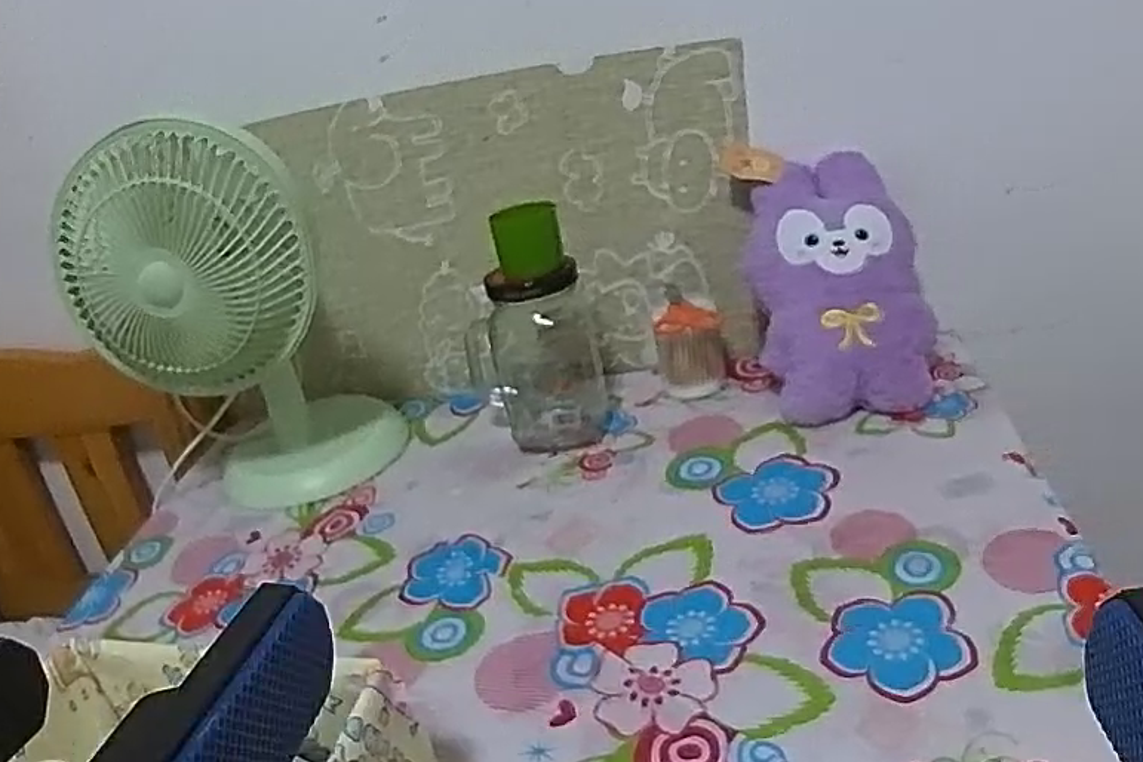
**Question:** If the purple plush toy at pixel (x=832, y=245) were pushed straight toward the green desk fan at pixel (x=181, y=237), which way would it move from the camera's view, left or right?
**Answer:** left

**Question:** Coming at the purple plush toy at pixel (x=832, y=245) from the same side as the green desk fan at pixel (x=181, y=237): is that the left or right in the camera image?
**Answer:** left

